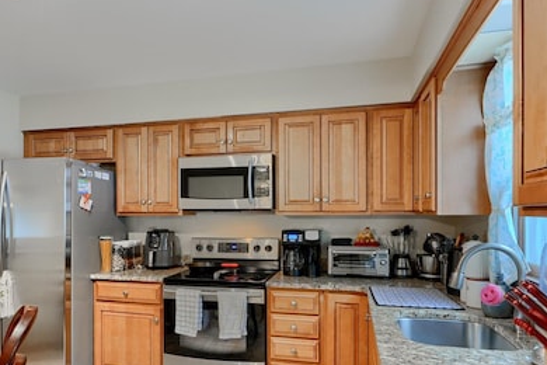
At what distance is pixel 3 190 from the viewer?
262 cm

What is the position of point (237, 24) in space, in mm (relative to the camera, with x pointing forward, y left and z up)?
(2272, 215, 880)

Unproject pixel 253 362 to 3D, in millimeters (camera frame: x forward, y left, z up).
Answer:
(2576, 146, -1223)

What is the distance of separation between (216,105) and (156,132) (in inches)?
22.0

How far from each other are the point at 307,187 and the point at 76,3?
6.09 feet

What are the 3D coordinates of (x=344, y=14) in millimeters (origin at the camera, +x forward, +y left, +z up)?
(2233, -364, 890)

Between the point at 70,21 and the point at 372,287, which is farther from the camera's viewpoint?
the point at 372,287

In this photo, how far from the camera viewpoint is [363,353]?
251 cm

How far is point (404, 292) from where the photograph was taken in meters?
2.34

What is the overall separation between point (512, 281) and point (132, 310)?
2.38m

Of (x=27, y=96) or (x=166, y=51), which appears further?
(x=27, y=96)

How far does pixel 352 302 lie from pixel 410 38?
1678 mm

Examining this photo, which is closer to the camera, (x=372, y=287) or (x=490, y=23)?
(x=490, y=23)

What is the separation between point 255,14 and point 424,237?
204 cm

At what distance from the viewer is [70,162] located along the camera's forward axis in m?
2.68

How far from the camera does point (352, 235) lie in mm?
3188

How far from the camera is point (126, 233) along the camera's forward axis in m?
3.47

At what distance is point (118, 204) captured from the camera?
320 centimetres

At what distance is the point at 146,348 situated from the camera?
2.73 metres

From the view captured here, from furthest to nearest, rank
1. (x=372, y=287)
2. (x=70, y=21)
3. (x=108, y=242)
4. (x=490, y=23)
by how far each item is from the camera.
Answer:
1. (x=108, y=242)
2. (x=372, y=287)
3. (x=70, y=21)
4. (x=490, y=23)

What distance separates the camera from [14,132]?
330 centimetres

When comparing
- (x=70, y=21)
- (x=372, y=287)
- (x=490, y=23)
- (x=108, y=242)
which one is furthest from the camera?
(x=108, y=242)

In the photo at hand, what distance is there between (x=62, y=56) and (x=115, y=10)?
820mm
